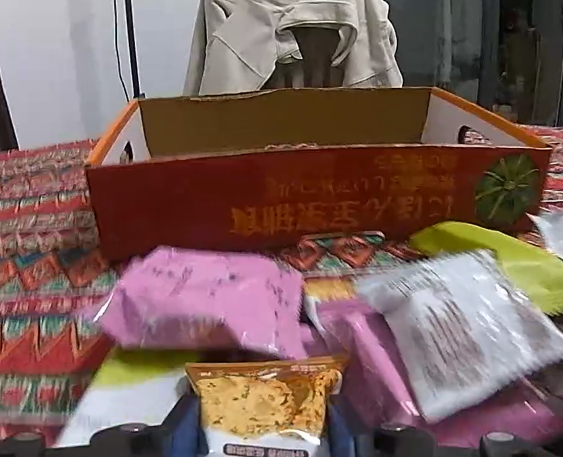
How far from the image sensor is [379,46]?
1201mm

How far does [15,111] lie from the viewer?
1.181 m

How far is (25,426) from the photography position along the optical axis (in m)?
0.183

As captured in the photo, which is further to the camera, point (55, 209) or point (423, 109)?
point (423, 109)

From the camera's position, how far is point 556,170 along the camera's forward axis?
0.486 metres

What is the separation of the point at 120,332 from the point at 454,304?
0.131 meters

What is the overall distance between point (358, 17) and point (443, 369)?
1192mm

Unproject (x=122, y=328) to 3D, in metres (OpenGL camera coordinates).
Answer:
(-0.066, -0.041, -0.193)

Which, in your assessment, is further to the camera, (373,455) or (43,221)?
(43,221)

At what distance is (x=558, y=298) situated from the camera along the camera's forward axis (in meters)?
0.176

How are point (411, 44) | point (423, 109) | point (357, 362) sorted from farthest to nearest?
point (411, 44), point (423, 109), point (357, 362)

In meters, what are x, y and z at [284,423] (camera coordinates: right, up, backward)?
(0.001, -0.055, -0.131)

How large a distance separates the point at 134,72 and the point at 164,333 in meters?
1.598

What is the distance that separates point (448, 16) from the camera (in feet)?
7.407

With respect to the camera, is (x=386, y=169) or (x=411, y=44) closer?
(x=386, y=169)

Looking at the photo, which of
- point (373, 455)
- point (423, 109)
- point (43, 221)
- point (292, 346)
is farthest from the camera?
point (423, 109)

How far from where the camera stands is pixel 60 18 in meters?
1.544

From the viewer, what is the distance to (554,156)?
0.533m

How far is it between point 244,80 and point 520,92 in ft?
8.908

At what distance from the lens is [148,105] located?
0.481 meters

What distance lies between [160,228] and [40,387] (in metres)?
0.131

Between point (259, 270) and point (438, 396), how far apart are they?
0.115 m

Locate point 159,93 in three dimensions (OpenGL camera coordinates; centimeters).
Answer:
(-47.0, 53.7, -182.8)
